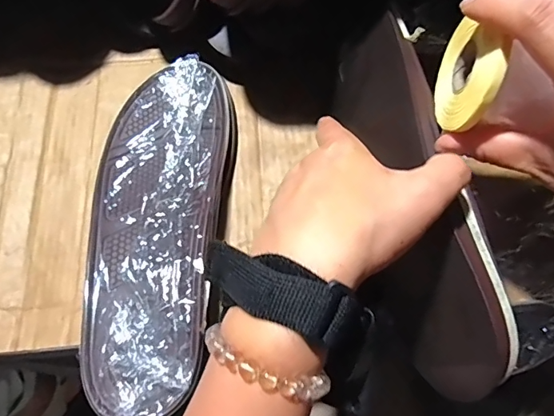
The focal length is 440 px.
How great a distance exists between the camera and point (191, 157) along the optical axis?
0.345 meters

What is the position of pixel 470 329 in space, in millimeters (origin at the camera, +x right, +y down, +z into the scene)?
(100, 63, 231)

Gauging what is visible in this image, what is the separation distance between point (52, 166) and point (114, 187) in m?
0.071

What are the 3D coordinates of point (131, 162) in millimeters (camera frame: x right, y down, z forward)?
(-115, -36, 352)

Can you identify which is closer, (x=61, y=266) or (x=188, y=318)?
(x=188, y=318)

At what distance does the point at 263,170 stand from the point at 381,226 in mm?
173

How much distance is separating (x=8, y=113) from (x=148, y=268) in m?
0.208

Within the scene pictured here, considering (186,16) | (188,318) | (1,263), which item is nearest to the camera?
(188,318)

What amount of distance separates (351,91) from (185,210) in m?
0.148

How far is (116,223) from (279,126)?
153 millimetres

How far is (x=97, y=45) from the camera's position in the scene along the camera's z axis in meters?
0.419

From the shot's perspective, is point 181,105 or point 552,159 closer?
point 552,159

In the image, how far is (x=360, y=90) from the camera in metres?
0.315

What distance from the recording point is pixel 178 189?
0.330 meters

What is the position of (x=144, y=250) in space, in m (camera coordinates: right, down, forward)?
(-0.091, 0.029, 0.306)

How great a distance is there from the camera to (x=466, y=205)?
252 millimetres

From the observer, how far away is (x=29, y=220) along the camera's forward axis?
0.351 meters

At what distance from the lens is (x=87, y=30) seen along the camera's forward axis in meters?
0.422

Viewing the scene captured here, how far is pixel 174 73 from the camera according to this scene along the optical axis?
0.374 m

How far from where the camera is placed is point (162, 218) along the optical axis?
31.8 cm

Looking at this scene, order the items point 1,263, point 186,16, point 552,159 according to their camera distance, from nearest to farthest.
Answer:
point 552,159, point 1,263, point 186,16

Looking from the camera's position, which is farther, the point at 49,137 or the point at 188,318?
the point at 49,137

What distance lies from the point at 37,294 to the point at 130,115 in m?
0.155
